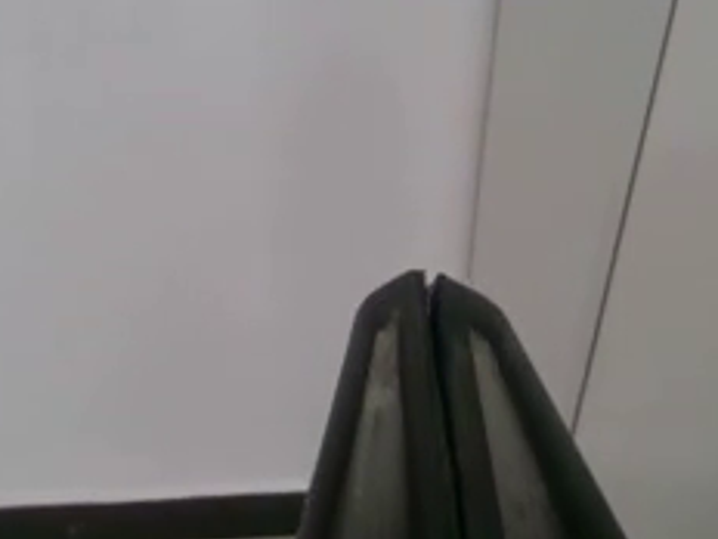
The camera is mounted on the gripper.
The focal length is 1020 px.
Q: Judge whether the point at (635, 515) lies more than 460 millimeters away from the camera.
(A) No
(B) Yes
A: (B)
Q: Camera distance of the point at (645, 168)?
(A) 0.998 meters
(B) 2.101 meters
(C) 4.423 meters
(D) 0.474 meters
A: (D)
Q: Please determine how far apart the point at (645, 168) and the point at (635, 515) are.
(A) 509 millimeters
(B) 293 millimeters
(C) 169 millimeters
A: (B)
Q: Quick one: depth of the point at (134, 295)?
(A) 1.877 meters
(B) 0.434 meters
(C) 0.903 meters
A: (C)
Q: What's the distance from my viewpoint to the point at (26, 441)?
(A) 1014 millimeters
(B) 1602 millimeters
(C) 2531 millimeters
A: (A)
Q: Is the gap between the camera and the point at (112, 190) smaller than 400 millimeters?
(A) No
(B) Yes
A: (A)
